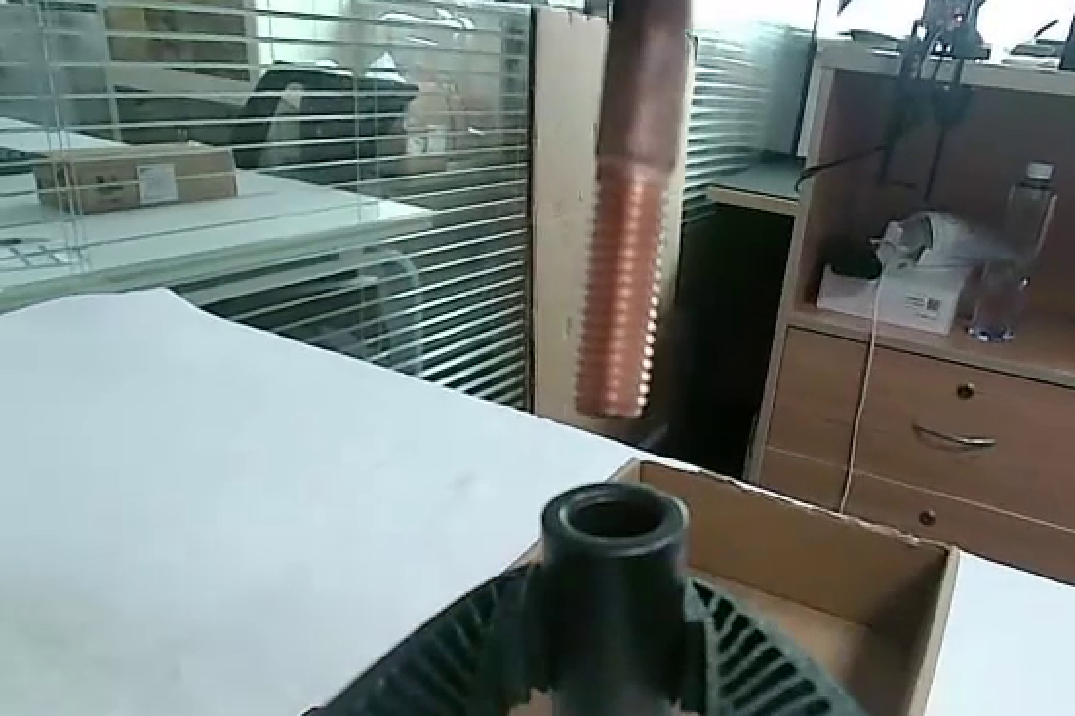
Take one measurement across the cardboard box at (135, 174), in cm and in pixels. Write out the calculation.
Actual size ≈ 5.5 cm
Opposite edges: (134, 148), (137, 206)
Size in pixels = √((137 − 134)² + (206 − 148)²) = 58 px
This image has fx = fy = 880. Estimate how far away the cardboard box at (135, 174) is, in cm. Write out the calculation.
Depth = focal length × actual size / size in pixels = 880 × 5.5 / 58 = 83.4 cm
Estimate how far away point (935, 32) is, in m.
0.921
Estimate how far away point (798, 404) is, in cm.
115.3
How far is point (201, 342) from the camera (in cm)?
61.6
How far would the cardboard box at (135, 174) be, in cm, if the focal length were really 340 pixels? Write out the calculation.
Depth = focal length × actual size / size in pixels = 340 × 5.5 / 58 = 32.2 cm
